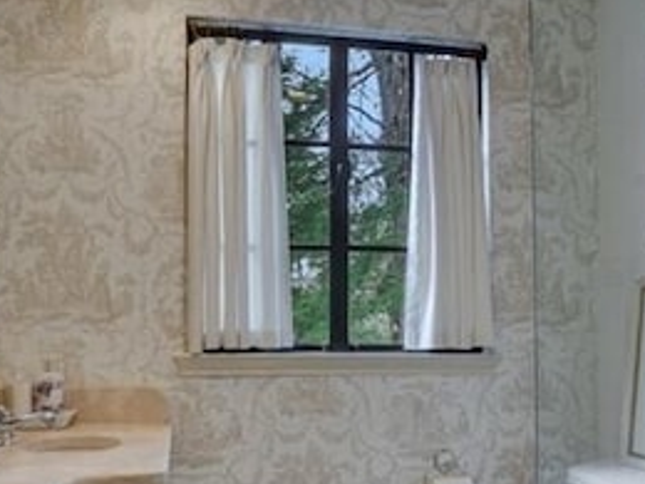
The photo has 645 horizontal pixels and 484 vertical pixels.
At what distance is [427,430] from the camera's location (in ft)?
9.23

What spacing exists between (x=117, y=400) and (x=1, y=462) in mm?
681

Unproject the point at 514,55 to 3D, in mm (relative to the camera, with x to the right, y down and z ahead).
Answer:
(665, -633, 2974)

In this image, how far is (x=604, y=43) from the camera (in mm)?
2468

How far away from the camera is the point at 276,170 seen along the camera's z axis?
9.23 ft

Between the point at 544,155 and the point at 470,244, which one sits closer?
the point at 544,155

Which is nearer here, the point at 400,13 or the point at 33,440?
the point at 33,440

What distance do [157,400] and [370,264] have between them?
820mm

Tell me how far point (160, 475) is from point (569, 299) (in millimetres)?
1162

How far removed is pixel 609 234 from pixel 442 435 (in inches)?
37.0

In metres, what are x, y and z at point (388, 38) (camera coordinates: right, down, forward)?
(0.23, -0.68, 2.99)

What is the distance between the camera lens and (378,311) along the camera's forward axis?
2935 mm

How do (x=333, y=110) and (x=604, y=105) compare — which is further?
(x=333, y=110)

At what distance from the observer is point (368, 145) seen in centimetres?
299

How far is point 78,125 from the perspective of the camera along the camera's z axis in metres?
2.80

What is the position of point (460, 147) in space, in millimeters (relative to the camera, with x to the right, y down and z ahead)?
(466, -311, 2896)

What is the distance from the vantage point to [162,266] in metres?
2.79

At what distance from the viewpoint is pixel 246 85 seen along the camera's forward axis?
9.32 ft

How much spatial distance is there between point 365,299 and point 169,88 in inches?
35.8

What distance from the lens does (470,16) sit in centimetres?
296

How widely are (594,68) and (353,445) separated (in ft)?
4.54
